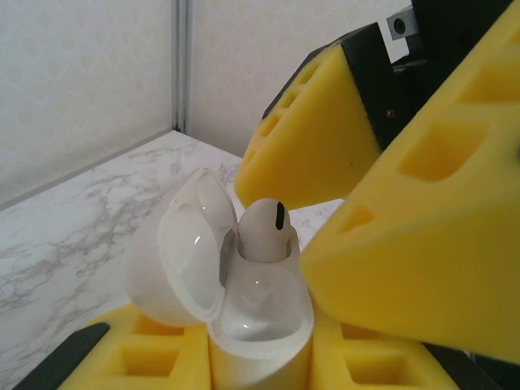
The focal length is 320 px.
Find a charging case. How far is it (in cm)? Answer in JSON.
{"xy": [188, 278], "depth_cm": 5.8}
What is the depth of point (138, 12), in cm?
63.1
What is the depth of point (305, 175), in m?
0.113
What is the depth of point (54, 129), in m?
0.571
